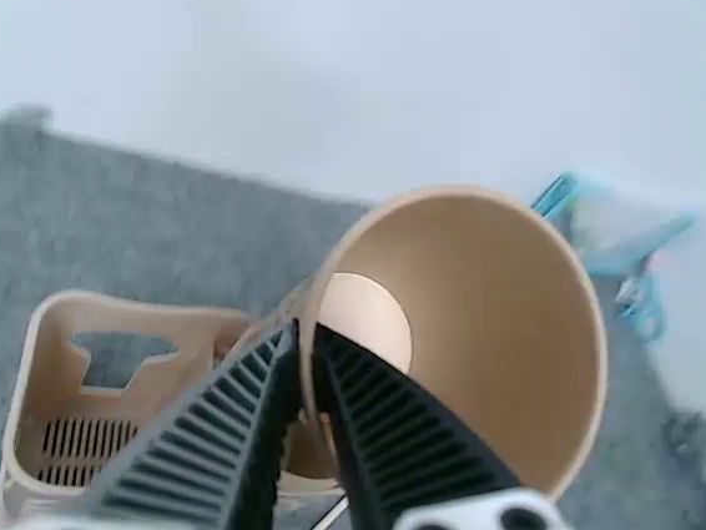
the point at (679,92) distance from lens: 504 mm
lens-to-point at (705,81) distance: 497 mm
lens-to-point at (394,122) distance: 480 mm
dist the point at (202,11) to the point at (705,81): 427 mm
range the point at (679,92) to the point at (301,373): 517 mm
the point at (109,399) depth value: 302 mm
the point at (301,373) range from camera: 124 mm
depth to the point at (202,11): 370 mm
